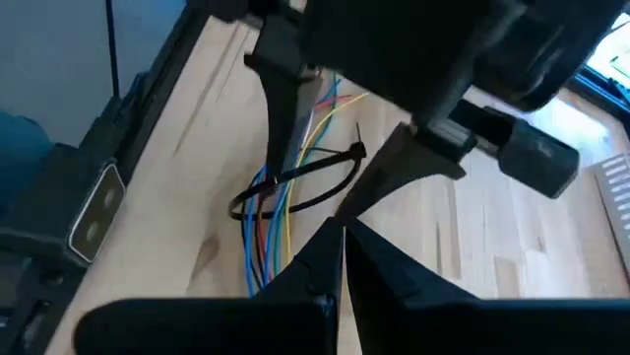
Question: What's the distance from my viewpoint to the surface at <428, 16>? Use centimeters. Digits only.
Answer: 7.5

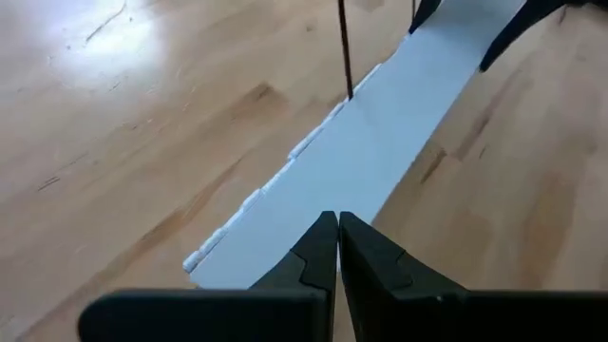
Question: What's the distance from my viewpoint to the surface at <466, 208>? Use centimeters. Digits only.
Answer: 22.9

